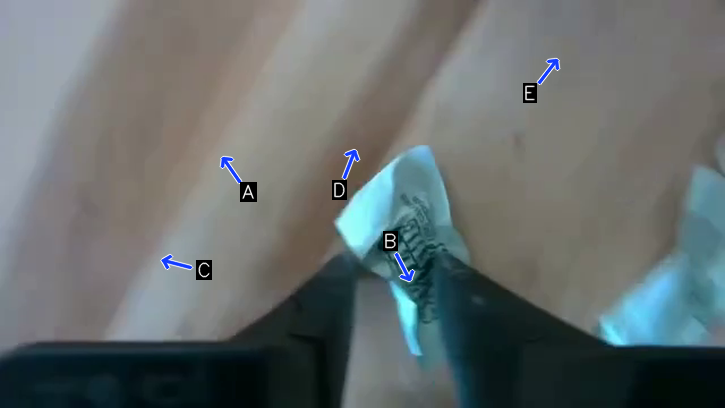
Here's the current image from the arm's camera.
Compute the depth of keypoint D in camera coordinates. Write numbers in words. ten centimetres
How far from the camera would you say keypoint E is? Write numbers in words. ten centimetres
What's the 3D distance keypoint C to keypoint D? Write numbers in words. six centimetres
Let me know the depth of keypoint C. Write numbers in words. ten centimetres
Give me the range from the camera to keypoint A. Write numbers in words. ten centimetres
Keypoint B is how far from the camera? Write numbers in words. ten centimetres
